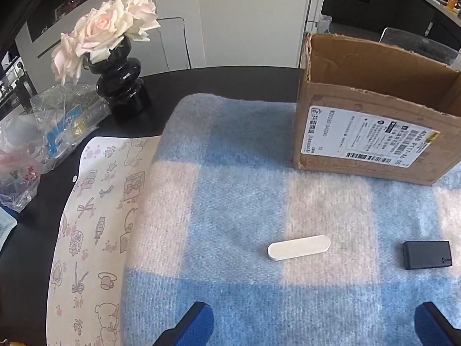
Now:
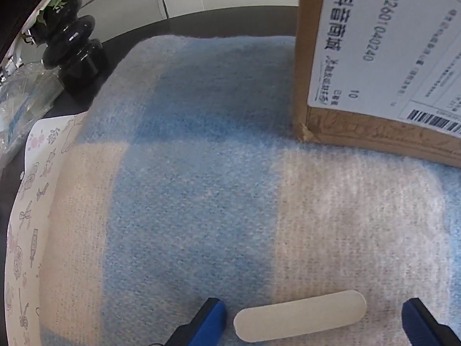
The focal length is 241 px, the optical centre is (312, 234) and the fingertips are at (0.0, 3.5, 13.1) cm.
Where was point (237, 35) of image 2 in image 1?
[255, 100]
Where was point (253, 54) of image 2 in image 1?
[267, 115]
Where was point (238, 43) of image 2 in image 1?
[257, 106]
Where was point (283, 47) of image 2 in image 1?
[285, 111]
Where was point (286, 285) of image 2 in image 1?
[292, 234]
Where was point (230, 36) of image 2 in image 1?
[251, 100]
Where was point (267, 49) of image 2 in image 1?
[275, 112]
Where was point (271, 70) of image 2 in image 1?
[279, 127]
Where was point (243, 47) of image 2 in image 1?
[261, 110]
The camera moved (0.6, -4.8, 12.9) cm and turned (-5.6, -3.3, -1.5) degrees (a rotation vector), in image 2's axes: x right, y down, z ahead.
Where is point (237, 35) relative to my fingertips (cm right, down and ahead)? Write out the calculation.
In image 1: (255, 100)
Lens distortion: too large to triangulate
Estimated depth ≈ 14.0 cm
Right of the camera ≈ -6.2 cm
Down from the camera ≈ -16.4 cm
From the fingertips = (right, down, depth) − fingertips = (-6.2, -16.4, 14.0) − (0.0, 3.5, 13.1) = (-6.2, -19.9, 0.9) cm
If I closed now, would that point be between the fingertips? no
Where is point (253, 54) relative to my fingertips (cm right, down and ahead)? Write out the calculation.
In image 1: (267, 115)
Lens distortion: too large to triangulate
Estimated depth ≈ 13.7 cm
Right of the camera ≈ -4.4 cm
Down from the camera ≈ -13.3 cm
From the fingertips = (right, down, depth) − fingertips = (-4.4, -13.3, 13.7) − (0.0, 3.5, 13.1) = (-4.4, -16.8, 0.6) cm
If I closed now, would that point be between the fingertips? no
